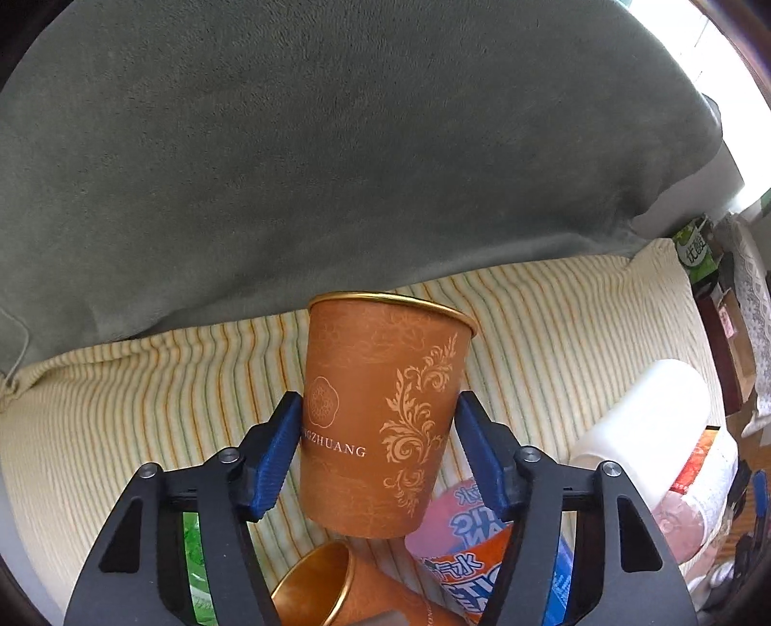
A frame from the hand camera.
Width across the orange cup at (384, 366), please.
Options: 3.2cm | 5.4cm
5.4cm

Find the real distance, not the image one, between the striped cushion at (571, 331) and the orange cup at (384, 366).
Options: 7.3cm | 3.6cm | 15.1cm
15.1cm

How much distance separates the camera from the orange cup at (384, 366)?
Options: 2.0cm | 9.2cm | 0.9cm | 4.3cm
9.2cm

